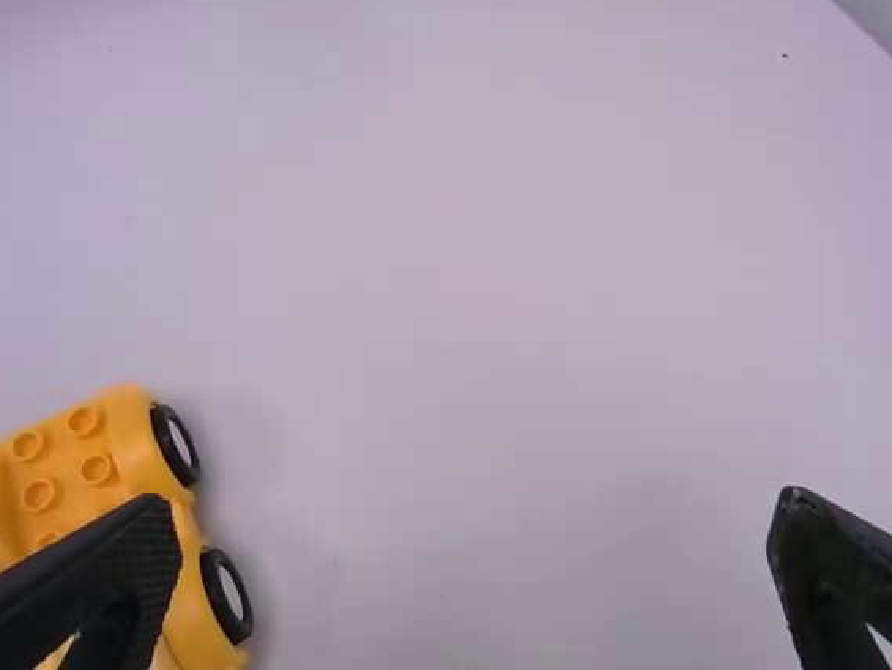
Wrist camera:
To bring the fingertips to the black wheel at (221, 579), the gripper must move 71 millimetres to the left, 75 millimetres down and 52 millimetres forward.
